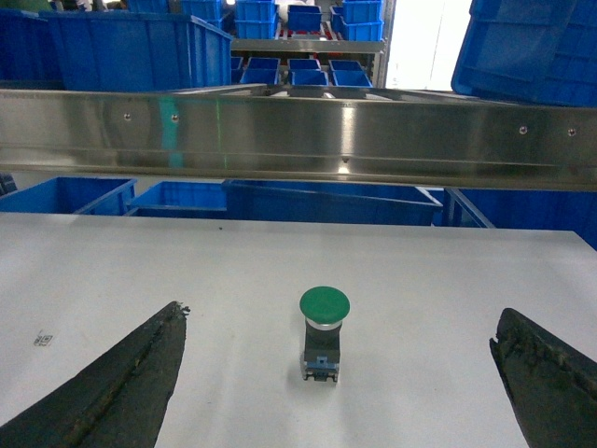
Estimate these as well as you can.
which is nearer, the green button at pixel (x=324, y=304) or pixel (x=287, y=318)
green button at pixel (x=324, y=304)
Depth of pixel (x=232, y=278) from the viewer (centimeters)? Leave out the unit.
42.6
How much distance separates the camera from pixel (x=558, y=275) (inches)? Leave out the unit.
17.8
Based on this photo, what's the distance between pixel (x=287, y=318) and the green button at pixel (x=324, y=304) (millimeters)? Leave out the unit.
93
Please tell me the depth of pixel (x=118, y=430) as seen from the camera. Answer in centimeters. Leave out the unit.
7.1
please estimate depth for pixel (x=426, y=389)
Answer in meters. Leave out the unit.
0.308
